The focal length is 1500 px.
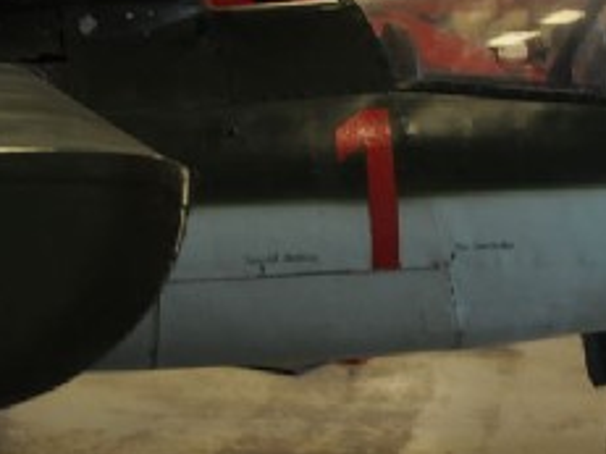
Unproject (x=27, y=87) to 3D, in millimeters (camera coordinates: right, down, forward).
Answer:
(-709, -358, 3817)

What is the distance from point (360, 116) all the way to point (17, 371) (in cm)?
221

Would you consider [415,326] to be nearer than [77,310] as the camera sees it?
No

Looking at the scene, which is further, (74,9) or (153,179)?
(74,9)

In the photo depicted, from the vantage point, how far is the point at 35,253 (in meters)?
2.62

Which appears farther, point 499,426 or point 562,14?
point 499,426

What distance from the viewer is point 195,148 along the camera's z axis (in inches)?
180

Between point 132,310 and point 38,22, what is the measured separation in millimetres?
1995

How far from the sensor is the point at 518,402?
22.8ft

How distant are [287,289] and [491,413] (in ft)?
7.79

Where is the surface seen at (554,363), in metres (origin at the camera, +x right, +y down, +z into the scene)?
(1.24, 0.67, 7.71)

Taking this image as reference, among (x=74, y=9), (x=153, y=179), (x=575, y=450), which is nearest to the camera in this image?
(x=153, y=179)

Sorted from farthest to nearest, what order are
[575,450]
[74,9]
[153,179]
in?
[575,450] → [74,9] → [153,179]

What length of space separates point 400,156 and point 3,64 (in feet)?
4.10

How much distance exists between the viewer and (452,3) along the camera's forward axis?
16.6 feet

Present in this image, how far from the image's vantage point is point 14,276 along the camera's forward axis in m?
2.65

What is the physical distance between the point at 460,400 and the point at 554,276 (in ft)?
7.33

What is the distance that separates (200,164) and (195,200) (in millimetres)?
114

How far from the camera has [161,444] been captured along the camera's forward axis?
613 cm

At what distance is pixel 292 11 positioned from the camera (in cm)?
495

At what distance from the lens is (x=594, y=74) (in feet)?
16.4

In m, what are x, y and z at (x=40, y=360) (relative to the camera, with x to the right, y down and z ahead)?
(-0.48, 0.25, 2.72)

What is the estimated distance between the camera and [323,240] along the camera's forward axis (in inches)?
182
